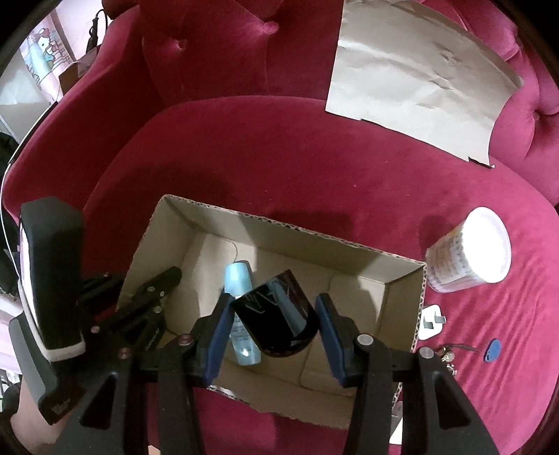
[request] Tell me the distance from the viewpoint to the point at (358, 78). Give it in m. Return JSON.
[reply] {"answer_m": 0.230}
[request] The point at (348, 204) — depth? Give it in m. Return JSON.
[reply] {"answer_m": 0.213}
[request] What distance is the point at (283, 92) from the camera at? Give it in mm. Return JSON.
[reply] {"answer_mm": 315}
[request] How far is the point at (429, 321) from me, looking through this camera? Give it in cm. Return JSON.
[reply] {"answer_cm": 13.7}
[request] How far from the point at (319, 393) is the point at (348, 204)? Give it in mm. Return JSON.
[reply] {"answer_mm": 184}
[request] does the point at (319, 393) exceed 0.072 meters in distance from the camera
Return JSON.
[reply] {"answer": true}
